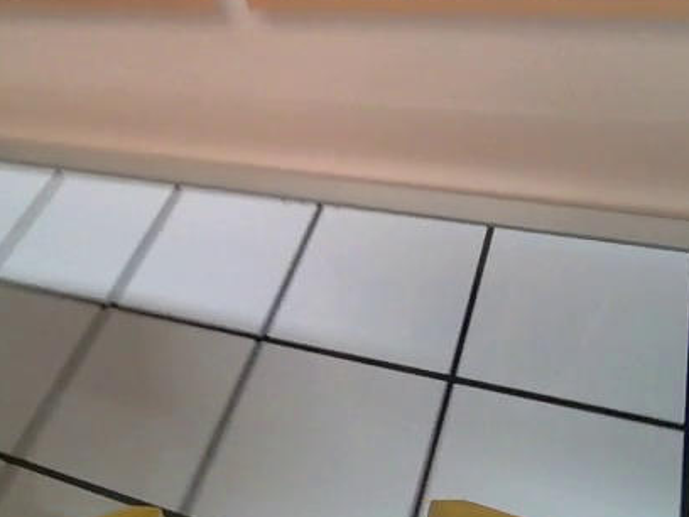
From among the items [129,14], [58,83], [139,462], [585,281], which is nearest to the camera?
[139,462]

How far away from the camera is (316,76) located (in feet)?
1.264

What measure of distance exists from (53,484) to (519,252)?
0.265 m

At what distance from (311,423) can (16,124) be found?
355 mm

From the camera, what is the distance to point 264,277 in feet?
1.229

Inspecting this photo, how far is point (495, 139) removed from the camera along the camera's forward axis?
0.380 m

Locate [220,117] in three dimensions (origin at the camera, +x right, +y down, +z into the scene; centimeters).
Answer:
(-8.1, -9.1, 43.1)

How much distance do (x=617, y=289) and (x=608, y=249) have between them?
0.026 m

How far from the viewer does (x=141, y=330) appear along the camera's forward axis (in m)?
0.363

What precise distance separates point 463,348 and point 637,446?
0.085 metres

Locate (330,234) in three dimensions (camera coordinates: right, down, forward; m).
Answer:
(-0.009, -0.014, 0.389)

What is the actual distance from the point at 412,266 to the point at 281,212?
92mm

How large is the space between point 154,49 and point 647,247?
11.84 inches

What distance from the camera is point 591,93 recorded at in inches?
13.49

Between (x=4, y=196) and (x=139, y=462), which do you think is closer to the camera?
(x=139, y=462)

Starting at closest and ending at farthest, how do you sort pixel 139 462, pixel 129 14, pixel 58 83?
pixel 139 462
pixel 129 14
pixel 58 83

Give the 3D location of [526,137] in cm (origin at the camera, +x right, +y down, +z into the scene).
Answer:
(9.7, -6.4, 37.3)

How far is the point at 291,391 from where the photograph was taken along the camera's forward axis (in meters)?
0.326

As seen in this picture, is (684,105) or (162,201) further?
(162,201)

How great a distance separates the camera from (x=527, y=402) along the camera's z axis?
306 mm

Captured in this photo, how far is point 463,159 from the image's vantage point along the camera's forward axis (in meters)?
0.395

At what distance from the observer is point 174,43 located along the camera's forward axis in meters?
0.397

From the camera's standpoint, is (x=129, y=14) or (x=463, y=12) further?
(x=129, y=14)
